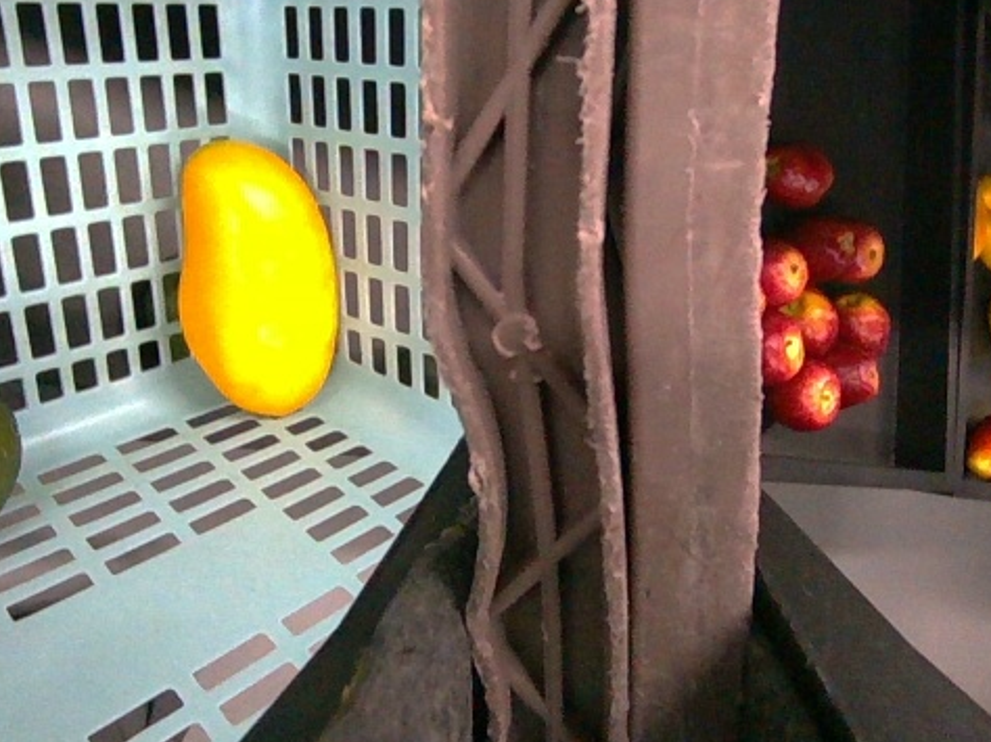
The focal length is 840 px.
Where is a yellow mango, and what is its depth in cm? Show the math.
Location: (260, 276)
Edges: (259, 145), (259, 414)
Span in pixels = 414 - 145 = 269 px
Actual span ≈ 10.5 cm
Depth = focal length · actual span / span in pixels = 840 · 10.5 / 269 = 32.8 cm
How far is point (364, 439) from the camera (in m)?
0.328
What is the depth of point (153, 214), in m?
0.325
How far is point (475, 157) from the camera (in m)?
0.073
